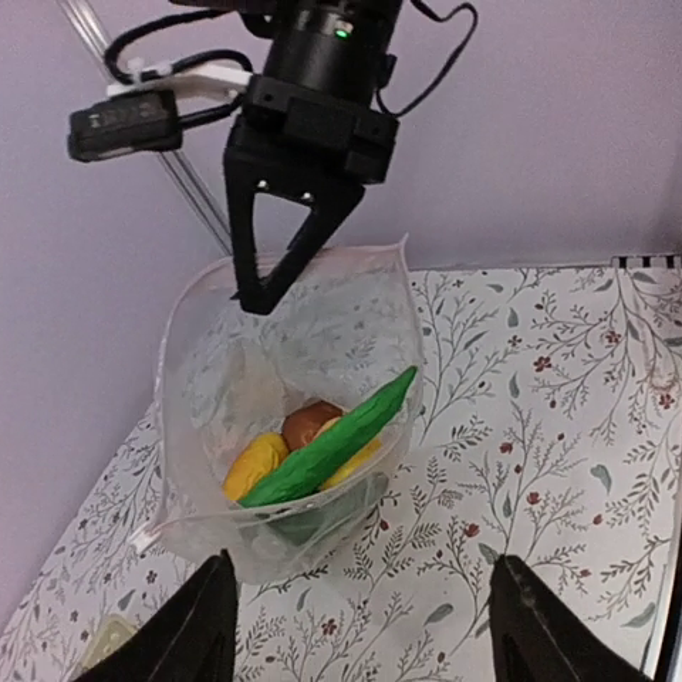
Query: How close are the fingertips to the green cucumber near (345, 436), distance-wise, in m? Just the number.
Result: 0.153
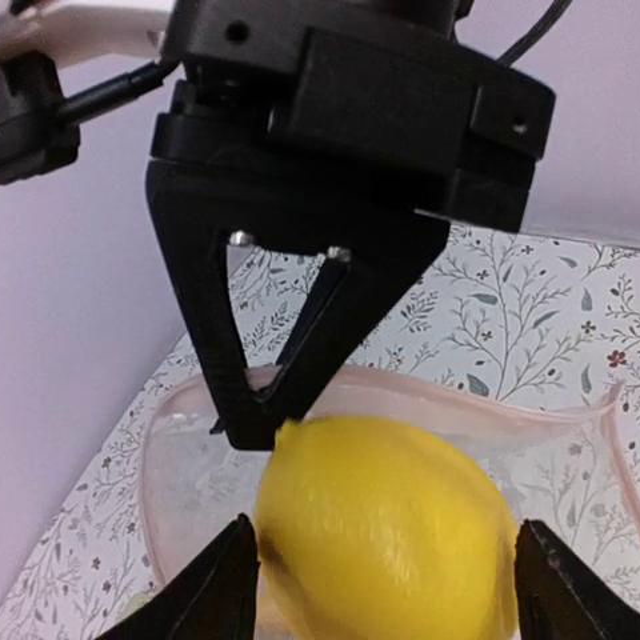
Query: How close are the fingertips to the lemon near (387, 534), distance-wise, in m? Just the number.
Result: 0.012
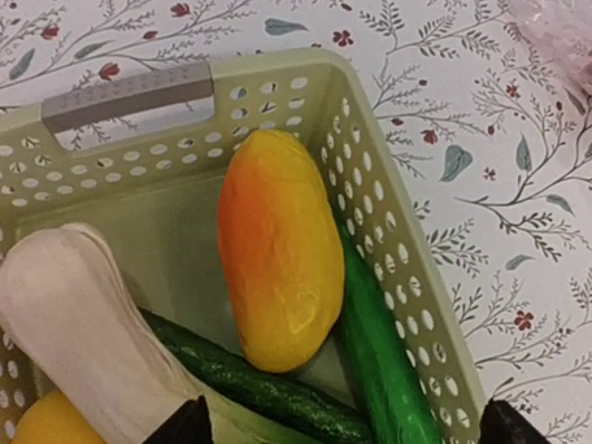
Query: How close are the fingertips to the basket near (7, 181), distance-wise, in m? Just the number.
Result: 0.206
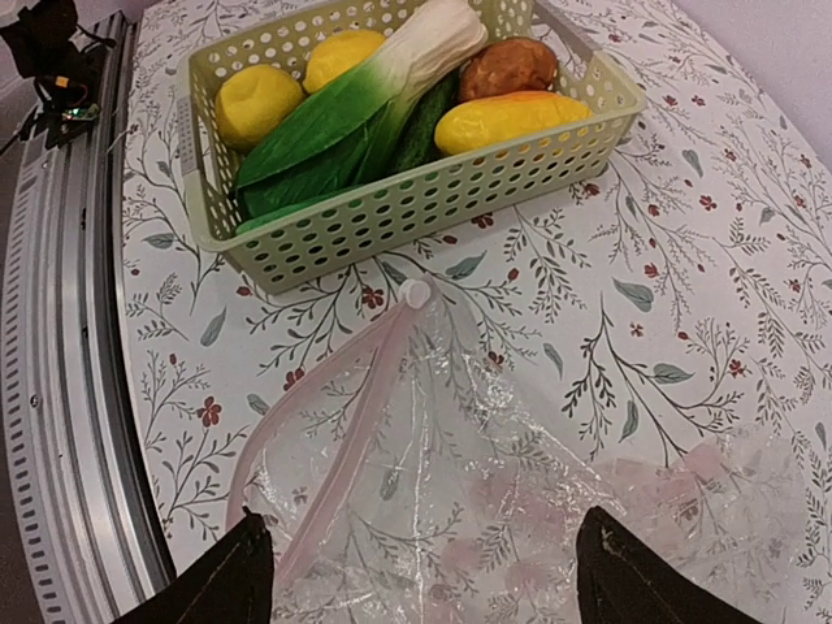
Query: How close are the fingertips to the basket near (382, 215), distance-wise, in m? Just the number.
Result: 0.191
